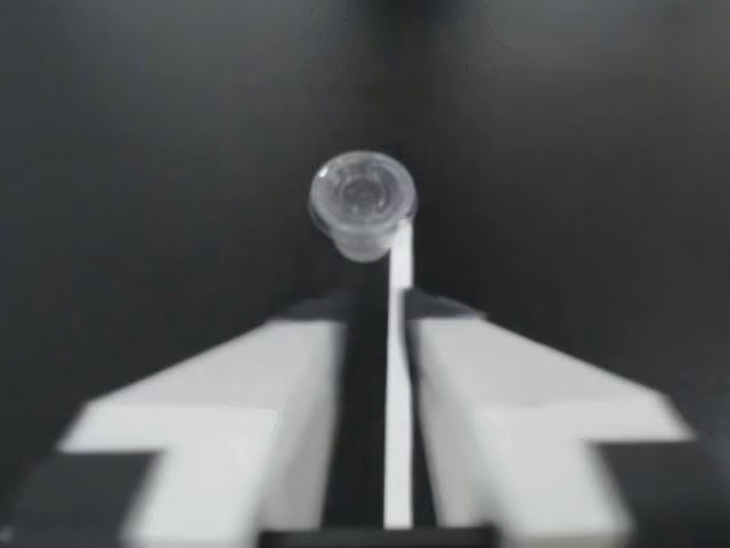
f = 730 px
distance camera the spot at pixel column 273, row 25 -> 39.9 centimetres
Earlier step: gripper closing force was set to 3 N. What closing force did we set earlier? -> The closing force was set to 3 N.
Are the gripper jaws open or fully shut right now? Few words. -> Open, with a gap between
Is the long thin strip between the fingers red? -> No, it's white.
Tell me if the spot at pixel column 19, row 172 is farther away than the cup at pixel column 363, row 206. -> yes
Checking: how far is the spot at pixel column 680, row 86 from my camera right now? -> 37.5 centimetres
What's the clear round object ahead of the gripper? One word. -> Cup
